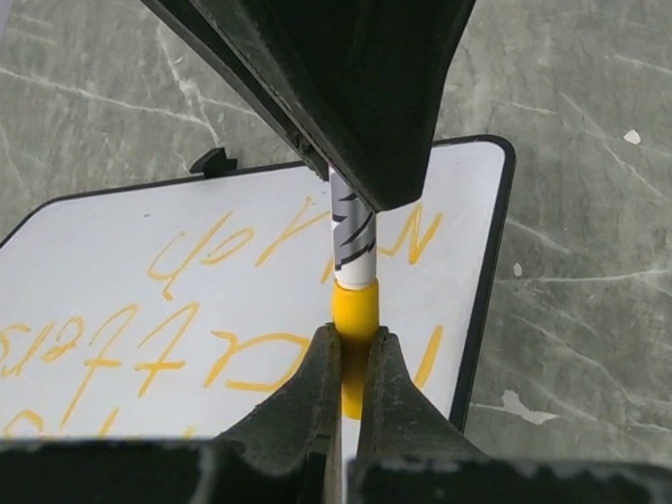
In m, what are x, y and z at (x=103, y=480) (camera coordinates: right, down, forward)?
(-0.014, 0.014, 0.036)

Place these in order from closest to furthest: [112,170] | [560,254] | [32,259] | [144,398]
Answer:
[144,398] → [560,254] → [32,259] → [112,170]

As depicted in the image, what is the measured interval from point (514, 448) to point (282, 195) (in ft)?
0.689

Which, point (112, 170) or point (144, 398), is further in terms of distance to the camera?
point (112, 170)

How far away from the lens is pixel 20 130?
0.601m

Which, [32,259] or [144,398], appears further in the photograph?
[32,259]

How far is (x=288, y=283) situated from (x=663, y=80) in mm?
258

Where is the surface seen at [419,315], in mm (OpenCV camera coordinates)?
(38, 28, 255)

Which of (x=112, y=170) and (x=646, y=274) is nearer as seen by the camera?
(x=646, y=274)

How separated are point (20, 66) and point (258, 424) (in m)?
0.665

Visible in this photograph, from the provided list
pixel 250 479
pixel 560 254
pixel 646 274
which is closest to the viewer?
pixel 250 479

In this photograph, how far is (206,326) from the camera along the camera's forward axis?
311 millimetres

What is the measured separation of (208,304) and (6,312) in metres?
0.177

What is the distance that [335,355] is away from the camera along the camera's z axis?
0.405 feet

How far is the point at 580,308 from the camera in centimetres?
32.4

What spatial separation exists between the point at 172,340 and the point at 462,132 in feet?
0.747

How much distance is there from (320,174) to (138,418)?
20.5 cm

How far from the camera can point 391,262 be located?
289 millimetres

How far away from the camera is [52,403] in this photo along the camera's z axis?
317 mm

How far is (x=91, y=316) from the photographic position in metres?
0.364

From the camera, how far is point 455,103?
397 mm

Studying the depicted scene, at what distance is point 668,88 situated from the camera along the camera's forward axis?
0.336m

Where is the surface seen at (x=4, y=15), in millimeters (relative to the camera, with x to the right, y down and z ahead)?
(-356, -255, 665)
